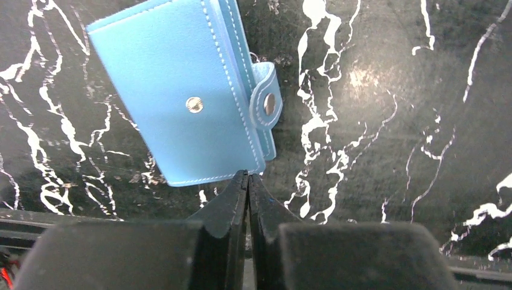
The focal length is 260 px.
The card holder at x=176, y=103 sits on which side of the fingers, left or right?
left
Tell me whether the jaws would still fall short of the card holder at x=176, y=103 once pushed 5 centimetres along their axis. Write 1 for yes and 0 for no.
0
